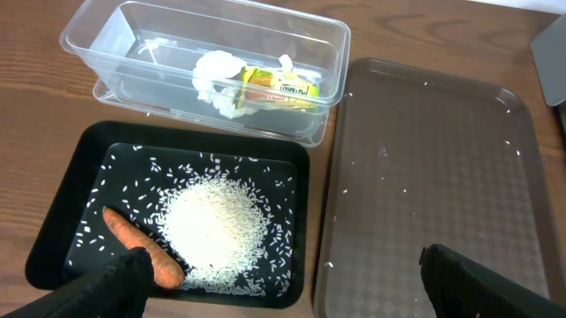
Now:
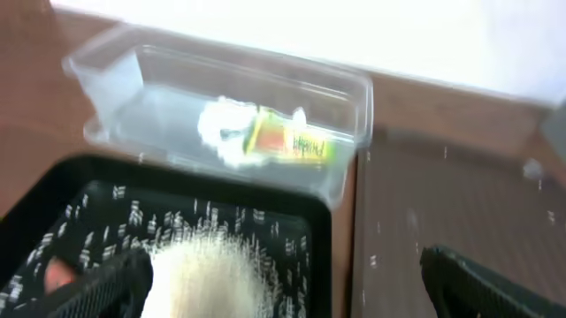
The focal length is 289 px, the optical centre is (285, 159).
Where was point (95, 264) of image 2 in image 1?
[134, 210]
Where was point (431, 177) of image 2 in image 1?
[407, 112]
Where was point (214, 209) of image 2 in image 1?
[216, 160]
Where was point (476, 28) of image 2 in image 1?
out of view
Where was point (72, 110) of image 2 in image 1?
[74, 70]
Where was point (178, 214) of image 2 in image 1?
[188, 166]
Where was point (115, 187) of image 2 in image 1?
[134, 147]
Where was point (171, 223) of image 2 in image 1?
[184, 174]
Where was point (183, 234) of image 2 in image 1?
[195, 182]
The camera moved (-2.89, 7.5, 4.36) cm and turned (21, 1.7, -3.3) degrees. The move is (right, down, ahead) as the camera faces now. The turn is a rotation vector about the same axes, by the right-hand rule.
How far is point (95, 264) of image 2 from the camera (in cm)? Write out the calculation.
In image 1: (134, 210)
Lens distortion: small
Corrected for the turn = (134, 210) rotated by (-21, -1.7, 3.3) degrees = (94, 323)
Shift in y = 323 - 264 = 59 px
Pixels from centre = 323 - 159 = 164 px
Depth = (focal length * move down - pixels from centre * move ahead) / shift = (289 * 7.5 - 164 * 4.36) / 59 = (2167.5 - 715.04) / 59 = 1452.46 / 59 = 24.6 cm
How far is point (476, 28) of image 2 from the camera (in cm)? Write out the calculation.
In image 1: out of view, so can't triangulate
Depth by eye: about 52.8 cm
